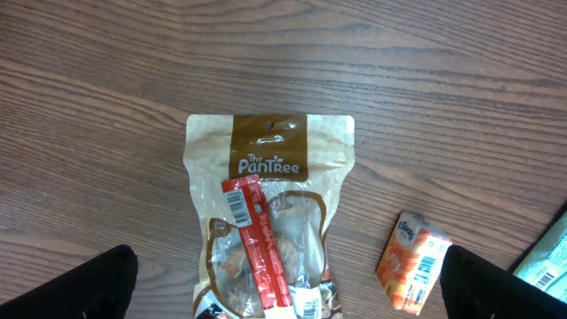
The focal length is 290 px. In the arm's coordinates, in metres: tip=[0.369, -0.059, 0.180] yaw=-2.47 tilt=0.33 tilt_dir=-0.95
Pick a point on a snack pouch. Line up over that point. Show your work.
Snack pouch: pixel (294, 149)
Spot straight below the gripper: (279, 174)
Gap right in the picture ≈ 0.013 m
Gap up in the picture ≈ 0.021 m
Picture right, in the arm's axes = (cos(yaw), sin(yaw)) = (cos(-2.47), sin(-2.47)) = (-0.783, -0.622)
Picture up, in the arm's axes = (-sin(yaw), cos(yaw)) = (0.622, -0.783)
Move = gap right × picture right + gap up × picture up = 0.013 × (-0.783, -0.622) + 0.021 × (0.622, -0.783) = (0.003, -0.025) m
Goal = tip + move = (0.369, -0.059) + (0.003, -0.025) = (0.372, -0.084) m
Length of the move = √(0.003² + (-0.025)²) = 0.025 m
Lined up before moving (within 0.02 m)? 0.025 ≥ 0.02, so no
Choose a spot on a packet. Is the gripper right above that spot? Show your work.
Packet: pixel (408, 270)
Spot straight below the gripper: (279, 174)
Gap right in the picture ≈ 0.111 m
Gap up in the picture ≈ -0.078 m
Picture right, in the arm's axes = (cos(yaw), sin(yaw)) = (cos(-2.47), sin(-2.47)) = (-0.783, -0.622)
Picture up, in the arm's axes = (-sin(yaw), cos(yaw)) = (0.622, -0.783)
Move = gap right × picture right + gap up × picture up = 0.111 × (-0.783, -0.622) + (-0.078) × (0.622, -0.783) = (-0.135, -0.008) m
Goal = tip + move = (0.369, -0.059) + (-0.135, -0.008) = (0.234, -0.067) m
Length of the move = √((-0.135)² + (-0.008)²) = 0.135 m
Lined up (within 0.02 m)? 0.135 ≥ 0.02, so no
